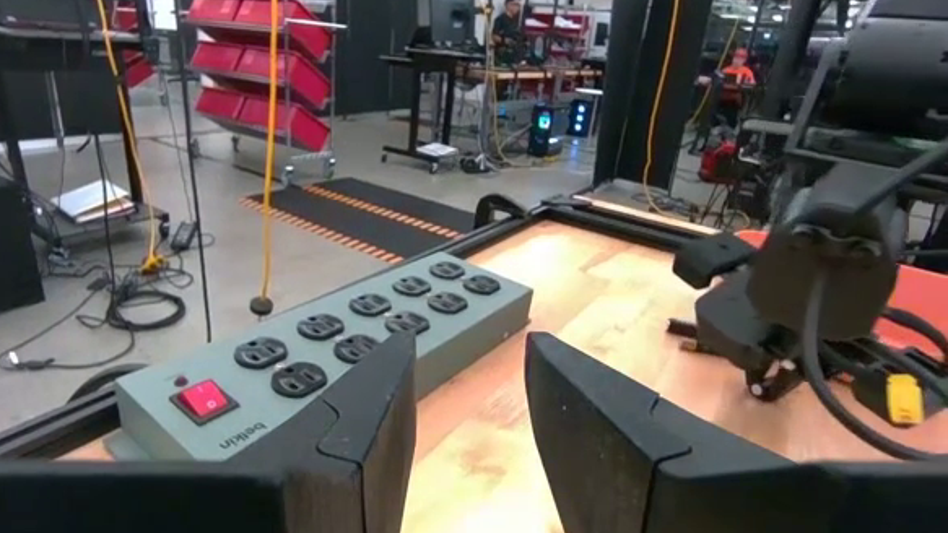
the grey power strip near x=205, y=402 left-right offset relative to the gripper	left by 13.7 cm
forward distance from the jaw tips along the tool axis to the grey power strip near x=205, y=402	15.2 cm
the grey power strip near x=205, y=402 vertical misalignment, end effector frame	down by 11.7 cm
